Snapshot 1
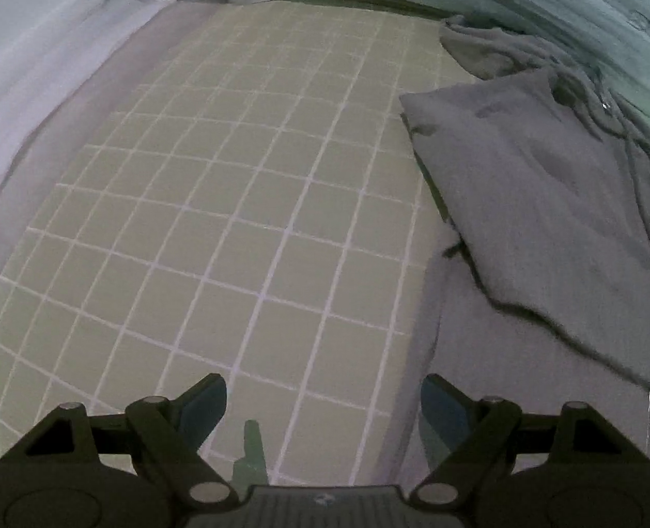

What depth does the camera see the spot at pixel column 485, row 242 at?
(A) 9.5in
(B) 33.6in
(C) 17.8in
(A)
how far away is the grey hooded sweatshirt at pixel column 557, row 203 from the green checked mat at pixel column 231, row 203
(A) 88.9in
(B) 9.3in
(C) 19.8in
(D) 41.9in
(B)
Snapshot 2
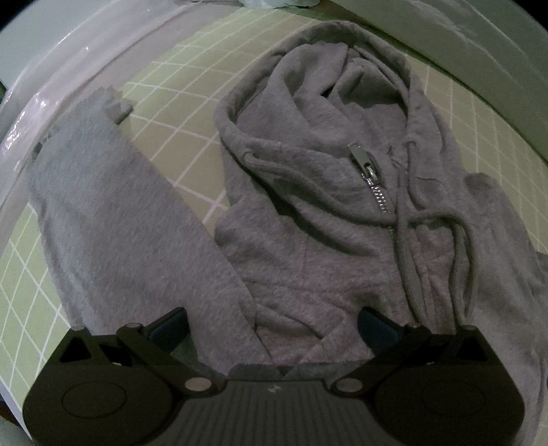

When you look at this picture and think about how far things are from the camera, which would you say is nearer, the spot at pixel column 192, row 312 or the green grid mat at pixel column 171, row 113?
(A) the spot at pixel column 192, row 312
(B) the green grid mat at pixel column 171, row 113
(A)
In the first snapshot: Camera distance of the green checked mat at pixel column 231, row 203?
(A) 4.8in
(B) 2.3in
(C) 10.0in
(C)
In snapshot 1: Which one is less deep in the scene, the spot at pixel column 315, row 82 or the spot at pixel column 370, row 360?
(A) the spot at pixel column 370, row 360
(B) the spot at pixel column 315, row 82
(A)
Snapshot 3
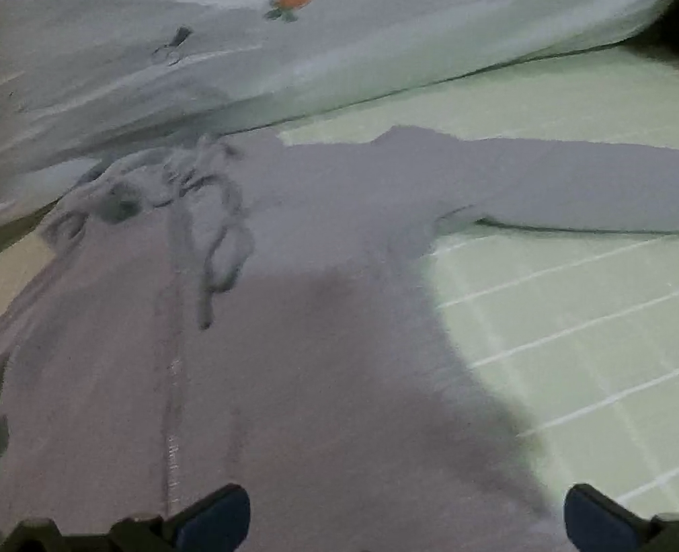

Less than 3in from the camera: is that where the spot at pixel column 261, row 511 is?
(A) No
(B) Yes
(A)
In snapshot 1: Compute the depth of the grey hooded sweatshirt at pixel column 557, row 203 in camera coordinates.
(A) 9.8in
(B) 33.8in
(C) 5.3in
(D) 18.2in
(A)
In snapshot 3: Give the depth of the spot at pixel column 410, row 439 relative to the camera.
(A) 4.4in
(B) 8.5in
(B)
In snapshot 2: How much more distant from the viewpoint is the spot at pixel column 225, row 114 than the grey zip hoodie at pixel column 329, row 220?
1.1in.
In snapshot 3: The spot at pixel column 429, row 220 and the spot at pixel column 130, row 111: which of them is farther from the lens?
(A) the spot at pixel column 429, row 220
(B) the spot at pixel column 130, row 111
(B)
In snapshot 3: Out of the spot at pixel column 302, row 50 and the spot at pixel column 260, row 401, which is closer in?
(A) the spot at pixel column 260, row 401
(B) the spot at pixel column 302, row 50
(A)
